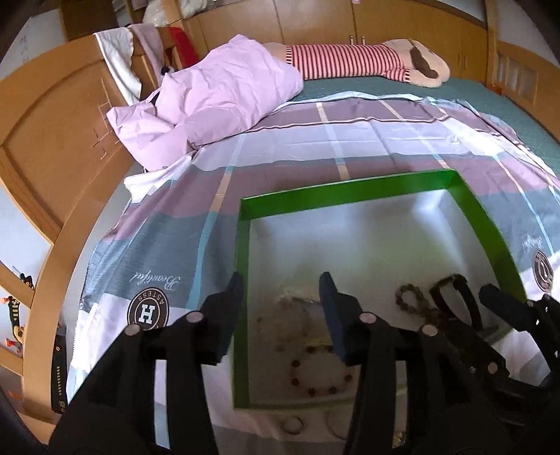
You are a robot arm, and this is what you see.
Need depth of the spot at pixel (131, 109) from the camera. A rough figure will do. Use a full sentence.
Answer: From the lens, the spot at pixel (131, 109) is about 403 mm away.
Hey, which is nearer the camera, the spot at pixel (249, 287) or the spot at pixel (372, 208)? Use a full sentence.
Answer: When the spot at pixel (249, 287) and the spot at pixel (372, 208) are compared by distance to the camera, the closer is the spot at pixel (249, 287).
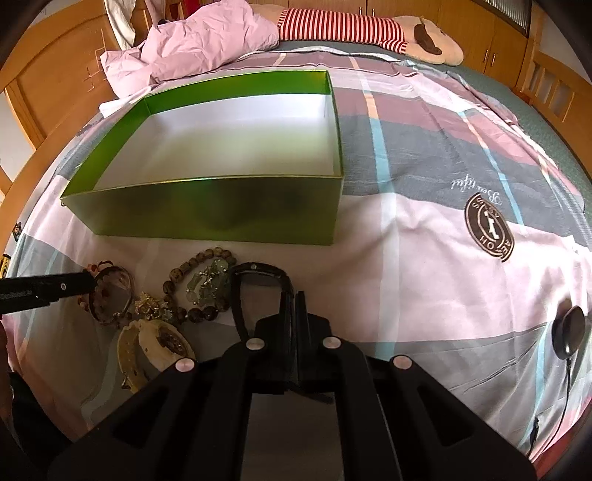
Need depth of the spot at pixel (394, 79) from the camera. A rough figure will do. Use a full sentence.
Answer: From the lens, the spot at pixel (394, 79) is about 378 mm away.
Hey, which is nearer the camera, the spot at pixel (441, 339) or the spot at pixel (437, 168)? Use a full sentence.
Answer: When the spot at pixel (441, 339) and the spot at pixel (437, 168) are compared by distance to the camera, the closer is the spot at pixel (441, 339).
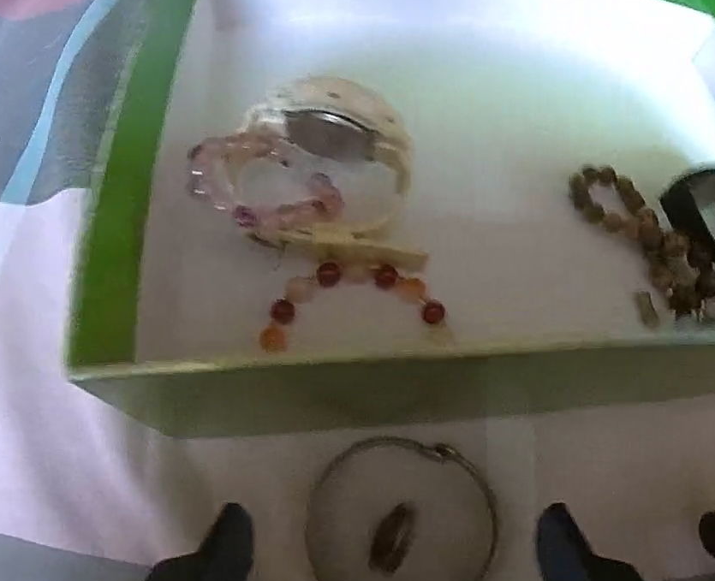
Need depth of the spot at pixel (42, 29) from the camera. A rough figure will do. Use a full sentence.
Answer: From the lens, the spot at pixel (42, 29) is about 247 mm away.
Hey, which is nearer the camera, the spot at pixel (76, 352) or the spot at pixel (478, 201)? Use a full sentence.
Answer: When the spot at pixel (76, 352) and the spot at pixel (478, 201) are compared by distance to the camera, the closer is the spot at pixel (76, 352).
